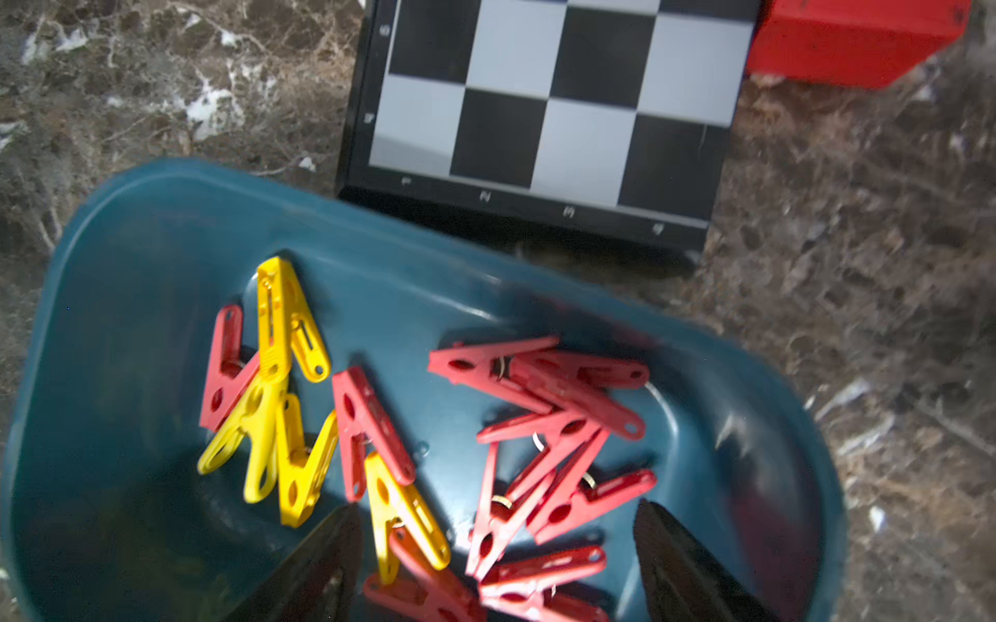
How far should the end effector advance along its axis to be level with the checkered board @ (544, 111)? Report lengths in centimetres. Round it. 8 cm
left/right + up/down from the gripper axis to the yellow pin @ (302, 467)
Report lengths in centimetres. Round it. left: 9 cm, then down: 4 cm
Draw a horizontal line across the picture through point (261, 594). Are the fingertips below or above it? above
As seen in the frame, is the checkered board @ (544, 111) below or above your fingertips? above
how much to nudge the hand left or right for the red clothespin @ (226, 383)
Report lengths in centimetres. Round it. left: 13 cm
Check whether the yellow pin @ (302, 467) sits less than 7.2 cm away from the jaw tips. no
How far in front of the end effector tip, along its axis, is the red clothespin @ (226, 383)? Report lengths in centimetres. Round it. 7 cm
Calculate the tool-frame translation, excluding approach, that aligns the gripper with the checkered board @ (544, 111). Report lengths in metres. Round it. right: 0.02 m, then up: 0.09 m
